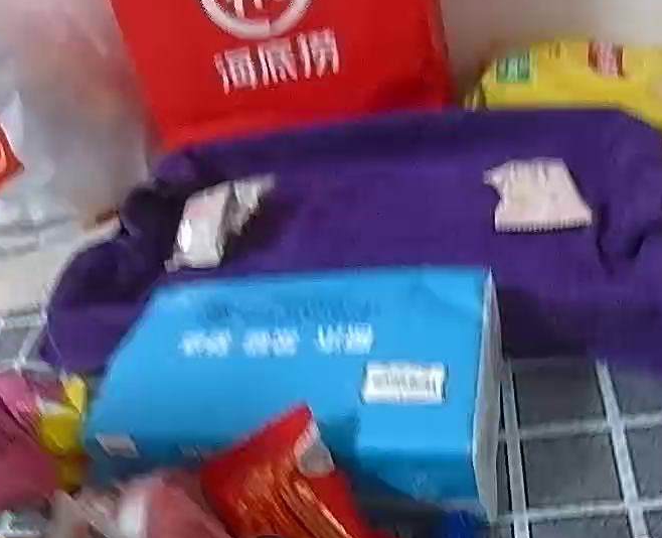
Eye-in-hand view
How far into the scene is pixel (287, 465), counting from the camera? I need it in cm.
~17.7 cm
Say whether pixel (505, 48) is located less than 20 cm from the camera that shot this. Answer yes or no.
no
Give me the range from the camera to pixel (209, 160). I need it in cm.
~48.1 cm
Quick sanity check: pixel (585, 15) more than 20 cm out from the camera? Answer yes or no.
yes
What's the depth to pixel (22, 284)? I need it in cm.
~47.2 cm
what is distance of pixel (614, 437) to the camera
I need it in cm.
~21.9 cm
